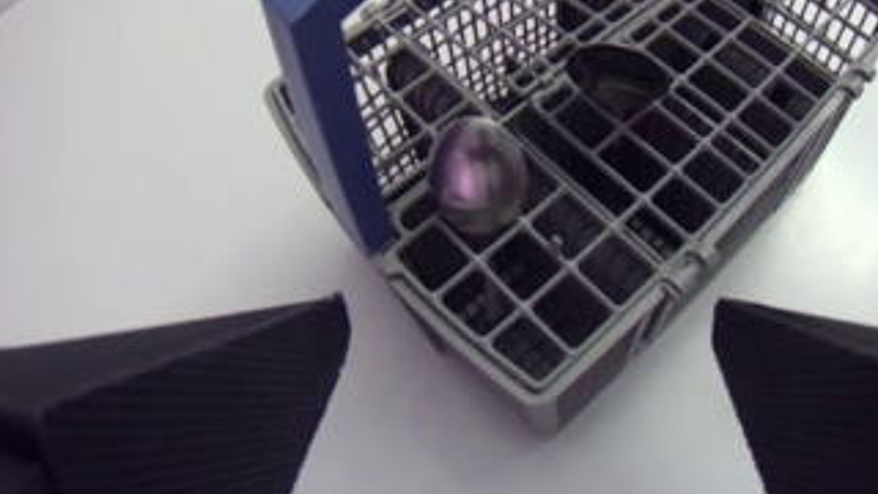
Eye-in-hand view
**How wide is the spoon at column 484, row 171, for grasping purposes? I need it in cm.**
2.6

